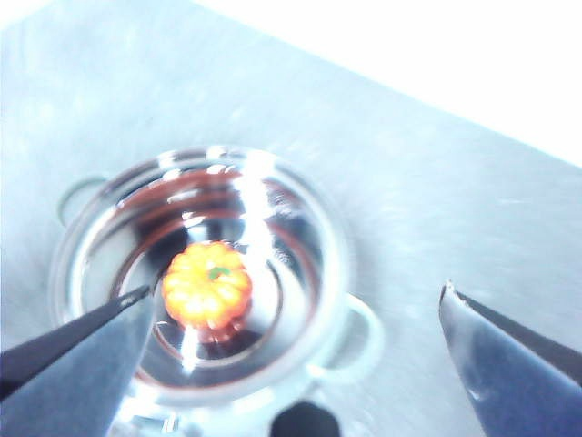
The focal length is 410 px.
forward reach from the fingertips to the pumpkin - 19.3 centimetres
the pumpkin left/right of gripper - Left
